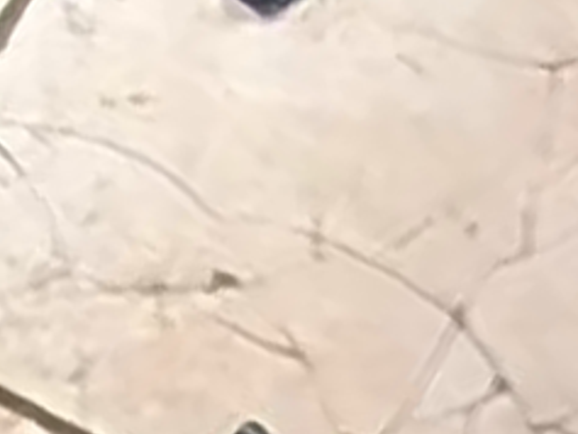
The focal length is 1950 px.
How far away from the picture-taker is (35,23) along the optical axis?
741 millimetres

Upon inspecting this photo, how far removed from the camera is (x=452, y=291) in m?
0.698

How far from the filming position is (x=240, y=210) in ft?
2.338

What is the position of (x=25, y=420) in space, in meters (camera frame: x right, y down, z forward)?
(-0.093, 0.072, 0.688)

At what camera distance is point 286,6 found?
2.415 feet

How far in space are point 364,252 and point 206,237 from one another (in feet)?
0.189

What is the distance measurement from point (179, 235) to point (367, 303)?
0.073m

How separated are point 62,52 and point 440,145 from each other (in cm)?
14.7

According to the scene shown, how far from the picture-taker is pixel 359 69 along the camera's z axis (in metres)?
0.728

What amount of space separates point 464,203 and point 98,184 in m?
0.134

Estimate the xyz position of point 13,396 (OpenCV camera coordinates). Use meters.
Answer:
(-0.098, 0.063, 0.691)

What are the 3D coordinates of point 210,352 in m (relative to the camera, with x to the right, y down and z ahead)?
(-0.028, 0.048, 0.692)

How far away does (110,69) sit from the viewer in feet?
2.397

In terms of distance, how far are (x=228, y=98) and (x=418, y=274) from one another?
97 mm

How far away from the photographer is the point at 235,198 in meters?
0.714

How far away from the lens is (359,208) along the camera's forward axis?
710 mm

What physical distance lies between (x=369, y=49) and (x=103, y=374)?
0.157 m

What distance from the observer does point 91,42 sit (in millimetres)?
735
